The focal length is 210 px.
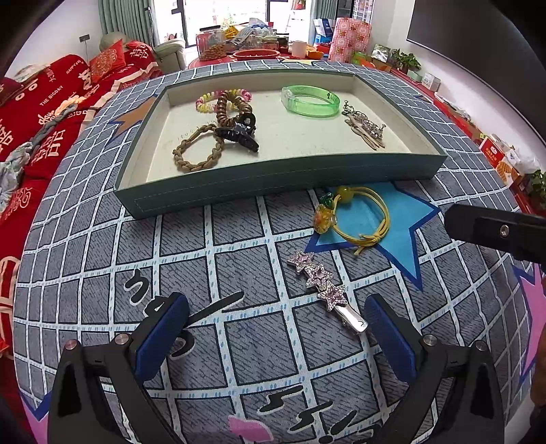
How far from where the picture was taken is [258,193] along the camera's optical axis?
0.490 ft

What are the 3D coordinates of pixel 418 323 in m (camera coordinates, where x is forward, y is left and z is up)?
(0.106, -0.094, -0.059)

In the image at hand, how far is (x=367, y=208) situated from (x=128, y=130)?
0.31 m

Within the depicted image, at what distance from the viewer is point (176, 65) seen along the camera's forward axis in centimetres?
158.1

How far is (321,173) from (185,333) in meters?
0.14

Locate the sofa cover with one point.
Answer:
[44,101]

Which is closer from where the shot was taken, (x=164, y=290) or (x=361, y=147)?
(x=164, y=290)

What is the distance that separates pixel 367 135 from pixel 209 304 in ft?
0.72

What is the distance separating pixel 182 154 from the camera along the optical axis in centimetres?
17.2

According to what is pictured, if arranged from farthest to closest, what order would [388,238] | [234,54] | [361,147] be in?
1. [234,54]
2. [361,147]
3. [388,238]

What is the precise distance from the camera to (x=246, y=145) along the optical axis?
17.1 cm

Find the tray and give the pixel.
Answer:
[279,181]

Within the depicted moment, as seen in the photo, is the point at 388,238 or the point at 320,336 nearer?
the point at 320,336

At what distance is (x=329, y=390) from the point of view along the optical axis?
8.9 centimetres

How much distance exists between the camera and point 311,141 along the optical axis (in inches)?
7.28

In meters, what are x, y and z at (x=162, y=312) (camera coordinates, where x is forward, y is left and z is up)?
(0.084, 0.053, -0.037)

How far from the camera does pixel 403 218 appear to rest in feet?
0.48

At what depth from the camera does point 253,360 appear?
0.321 ft

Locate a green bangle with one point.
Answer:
(310, 100)

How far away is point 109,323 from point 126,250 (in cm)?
5.5
